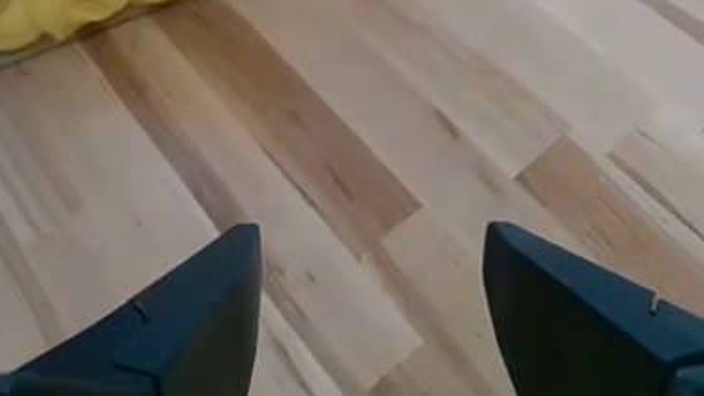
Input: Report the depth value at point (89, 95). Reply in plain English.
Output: Around 35.0 centimeters.
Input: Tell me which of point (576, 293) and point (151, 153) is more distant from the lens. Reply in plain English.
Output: Point (151, 153) lies farther out.
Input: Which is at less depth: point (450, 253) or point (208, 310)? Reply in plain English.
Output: Point (208, 310) is nearer the lens.
